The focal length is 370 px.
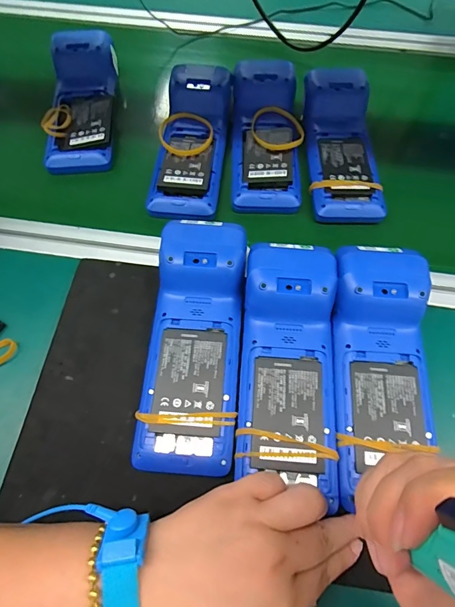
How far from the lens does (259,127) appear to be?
47.2cm

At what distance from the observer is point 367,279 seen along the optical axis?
0.328 metres

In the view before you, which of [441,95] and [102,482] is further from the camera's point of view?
[441,95]

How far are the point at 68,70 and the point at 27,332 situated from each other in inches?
14.73

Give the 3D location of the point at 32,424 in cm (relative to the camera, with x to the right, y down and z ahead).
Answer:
(-17.1, 10.6, 32.5)

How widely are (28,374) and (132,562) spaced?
0.206 metres

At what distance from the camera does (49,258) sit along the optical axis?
1.322 ft

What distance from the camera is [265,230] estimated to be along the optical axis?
0.459 m

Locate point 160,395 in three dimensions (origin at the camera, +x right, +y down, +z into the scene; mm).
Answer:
(-56, 78, 314)

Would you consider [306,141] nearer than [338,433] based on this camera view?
No

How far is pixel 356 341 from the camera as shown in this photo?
332 millimetres

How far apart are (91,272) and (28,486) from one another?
0.202m

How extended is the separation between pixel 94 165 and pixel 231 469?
14.81 inches

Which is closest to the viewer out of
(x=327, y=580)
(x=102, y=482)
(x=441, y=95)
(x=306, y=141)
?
(x=327, y=580)

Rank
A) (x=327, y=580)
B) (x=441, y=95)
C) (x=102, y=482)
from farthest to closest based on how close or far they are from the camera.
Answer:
(x=441, y=95) > (x=102, y=482) > (x=327, y=580)

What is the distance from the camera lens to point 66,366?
0.348m

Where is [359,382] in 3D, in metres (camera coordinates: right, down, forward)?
(0.113, 0.068, 0.319)

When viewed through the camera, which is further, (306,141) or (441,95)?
(441,95)

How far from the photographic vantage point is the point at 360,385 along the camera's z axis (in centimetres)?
31.8

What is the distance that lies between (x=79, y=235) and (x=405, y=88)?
651 millimetres

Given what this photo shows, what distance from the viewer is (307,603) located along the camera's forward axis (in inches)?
9.15

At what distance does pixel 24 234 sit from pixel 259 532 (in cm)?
38.5

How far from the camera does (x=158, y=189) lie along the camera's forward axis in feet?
1.408
